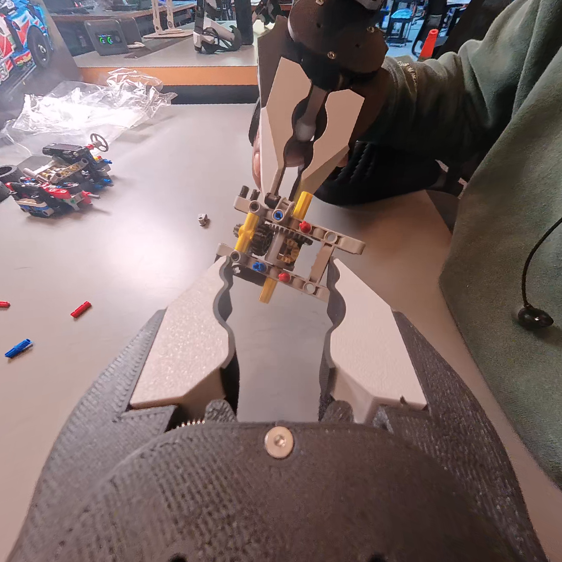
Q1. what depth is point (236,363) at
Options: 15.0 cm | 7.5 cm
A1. 15.0 cm

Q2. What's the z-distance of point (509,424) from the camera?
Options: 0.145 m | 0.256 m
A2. 0.145 m

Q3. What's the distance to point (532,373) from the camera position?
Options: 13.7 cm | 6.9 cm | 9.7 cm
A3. 13.7 cm

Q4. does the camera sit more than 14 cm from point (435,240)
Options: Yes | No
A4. Yes

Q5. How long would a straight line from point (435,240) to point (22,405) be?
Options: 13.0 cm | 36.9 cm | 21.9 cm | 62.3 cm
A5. 36.9 cm

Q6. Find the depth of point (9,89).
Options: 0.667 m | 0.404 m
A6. 0.404 m

